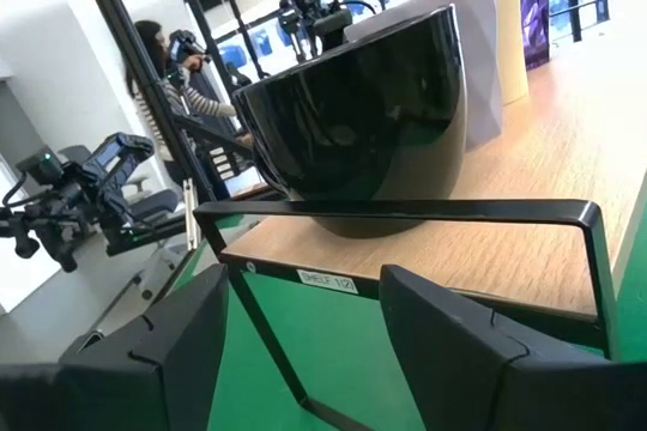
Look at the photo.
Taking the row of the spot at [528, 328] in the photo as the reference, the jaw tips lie above it.
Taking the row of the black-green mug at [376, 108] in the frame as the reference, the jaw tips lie below it.
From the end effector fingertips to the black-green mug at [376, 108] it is 0.077 m.
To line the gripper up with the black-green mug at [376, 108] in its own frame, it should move 0.027 m right and 0.042 m up.
